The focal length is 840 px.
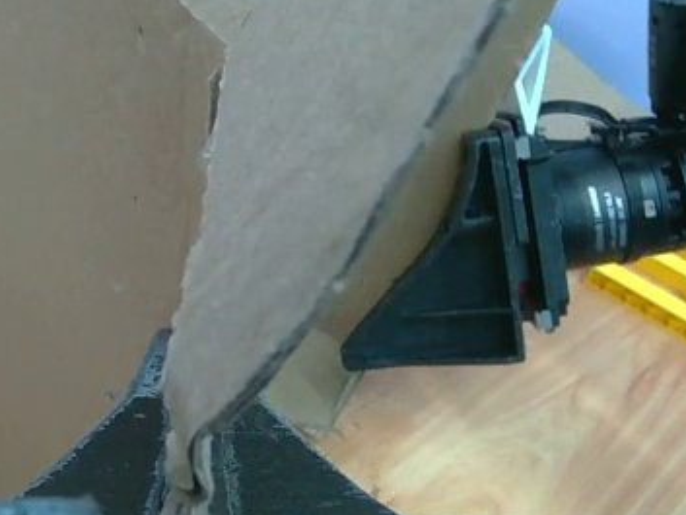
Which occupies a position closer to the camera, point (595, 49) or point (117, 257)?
point (117, 257)

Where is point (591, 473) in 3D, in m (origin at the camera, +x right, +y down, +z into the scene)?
(0.136, 0.120, 0.496)

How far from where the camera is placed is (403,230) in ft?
1.228

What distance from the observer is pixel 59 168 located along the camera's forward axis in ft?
0.590

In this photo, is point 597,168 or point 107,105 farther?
point 597,168

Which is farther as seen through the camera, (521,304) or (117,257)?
(521,304)

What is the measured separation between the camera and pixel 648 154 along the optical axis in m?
0.393

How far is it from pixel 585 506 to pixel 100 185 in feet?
1.263

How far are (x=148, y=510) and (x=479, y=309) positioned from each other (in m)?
0.320

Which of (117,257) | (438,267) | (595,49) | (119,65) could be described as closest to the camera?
(119,65)

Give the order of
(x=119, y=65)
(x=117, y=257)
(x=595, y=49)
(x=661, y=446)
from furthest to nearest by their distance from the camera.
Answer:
(x=595, y=49) > (x=661, y=446) > (x=117, y=257) > (x=119, y=65)

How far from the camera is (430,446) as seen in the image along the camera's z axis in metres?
0.464

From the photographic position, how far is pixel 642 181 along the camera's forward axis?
15.32 inches

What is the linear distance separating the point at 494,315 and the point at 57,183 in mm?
244

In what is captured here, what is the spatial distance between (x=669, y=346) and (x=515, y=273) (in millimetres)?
281

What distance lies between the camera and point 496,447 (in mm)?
482

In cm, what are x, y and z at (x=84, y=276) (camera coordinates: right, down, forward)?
(-6.0, 0.4, 18.7)

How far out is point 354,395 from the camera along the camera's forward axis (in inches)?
18.37

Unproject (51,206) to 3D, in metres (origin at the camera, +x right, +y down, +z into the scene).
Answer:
(-0.068, -0.012, 0.187)

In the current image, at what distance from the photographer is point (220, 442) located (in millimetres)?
94

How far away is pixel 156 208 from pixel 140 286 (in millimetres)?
23

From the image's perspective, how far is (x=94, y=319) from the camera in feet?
0.628

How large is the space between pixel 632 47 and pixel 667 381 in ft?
1.287
